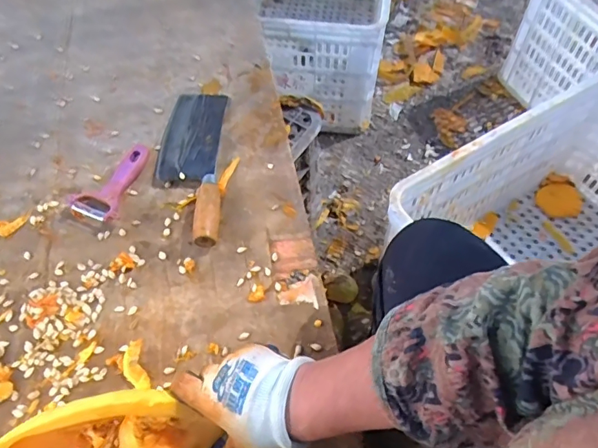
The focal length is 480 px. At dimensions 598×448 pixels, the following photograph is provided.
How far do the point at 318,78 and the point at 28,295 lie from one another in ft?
2.219

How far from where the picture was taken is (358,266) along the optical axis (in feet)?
3.111

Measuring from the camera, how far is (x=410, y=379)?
1.128 feet

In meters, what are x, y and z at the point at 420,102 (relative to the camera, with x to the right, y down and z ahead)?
(0.296, -0.298, 1.180)

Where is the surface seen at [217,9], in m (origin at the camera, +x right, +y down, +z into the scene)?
(-0.141, -0.372, 0.837)

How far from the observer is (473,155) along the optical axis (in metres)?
0.744

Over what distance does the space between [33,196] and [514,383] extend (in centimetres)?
61.7

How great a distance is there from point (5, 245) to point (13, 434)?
11.20 inches

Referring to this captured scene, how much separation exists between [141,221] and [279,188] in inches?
7.34

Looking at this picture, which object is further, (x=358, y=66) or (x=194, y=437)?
(x=358, y=66)

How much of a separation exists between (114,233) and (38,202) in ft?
0.395

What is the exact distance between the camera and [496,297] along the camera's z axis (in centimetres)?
30.8

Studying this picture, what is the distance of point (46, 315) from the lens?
56.3 centimetres

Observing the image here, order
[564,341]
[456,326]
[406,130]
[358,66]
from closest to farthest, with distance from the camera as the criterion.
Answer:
[564,341] < [456,326] < [358,66] < [406,130]

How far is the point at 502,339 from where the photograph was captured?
30.8 centimetres

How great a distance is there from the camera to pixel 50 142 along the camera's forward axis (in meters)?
0.696

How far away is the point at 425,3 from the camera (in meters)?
1.346

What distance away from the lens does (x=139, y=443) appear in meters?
0.451

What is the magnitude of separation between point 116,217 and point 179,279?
12.0 cm

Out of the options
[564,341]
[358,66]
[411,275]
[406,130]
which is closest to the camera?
[564,341]

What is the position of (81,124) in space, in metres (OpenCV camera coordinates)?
(-0.322, -0.146, 0.713)

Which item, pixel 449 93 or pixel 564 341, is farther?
pixel 449 93

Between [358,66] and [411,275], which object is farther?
[358,66]
